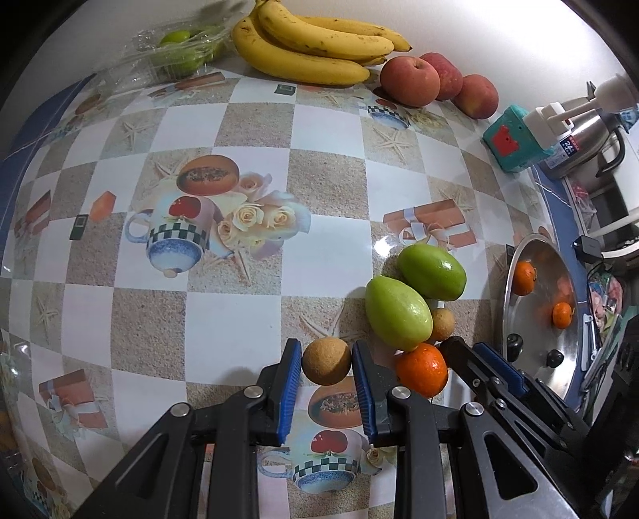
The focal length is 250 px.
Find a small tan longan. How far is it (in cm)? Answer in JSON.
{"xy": [326, 361], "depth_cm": 11.6}
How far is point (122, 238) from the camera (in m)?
0.142
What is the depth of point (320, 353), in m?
0.118
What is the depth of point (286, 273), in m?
0.167
